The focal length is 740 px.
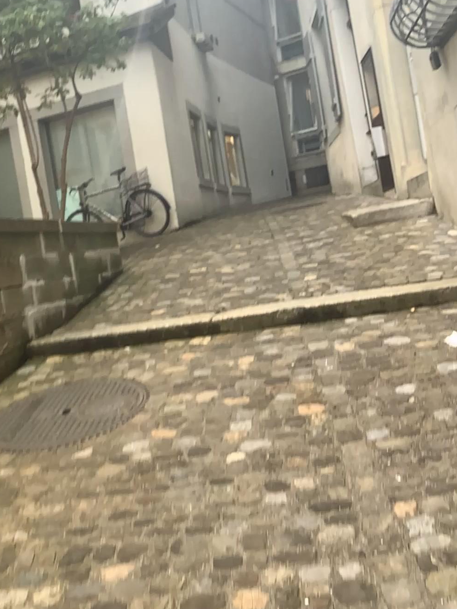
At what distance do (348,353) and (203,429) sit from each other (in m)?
0.86

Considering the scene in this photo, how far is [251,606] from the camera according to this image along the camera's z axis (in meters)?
1.88

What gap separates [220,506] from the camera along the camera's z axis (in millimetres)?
2327

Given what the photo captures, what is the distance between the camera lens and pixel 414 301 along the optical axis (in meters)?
3.85

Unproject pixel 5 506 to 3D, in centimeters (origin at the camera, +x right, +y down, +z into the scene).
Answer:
(-74, 67, 251)

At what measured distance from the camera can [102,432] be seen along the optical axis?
2935 millimetres

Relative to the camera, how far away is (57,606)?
1974mm

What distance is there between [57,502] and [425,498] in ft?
3.81

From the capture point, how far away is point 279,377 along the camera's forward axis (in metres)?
3.23

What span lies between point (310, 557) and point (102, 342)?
2316 mm

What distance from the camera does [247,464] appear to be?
2542 mm

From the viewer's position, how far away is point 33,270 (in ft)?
14.2

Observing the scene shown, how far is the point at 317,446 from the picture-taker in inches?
102

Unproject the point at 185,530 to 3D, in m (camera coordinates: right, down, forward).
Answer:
(-0.13, 0.66, 2.23)

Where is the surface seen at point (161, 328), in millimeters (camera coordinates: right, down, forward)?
(-371, 133, 4115)
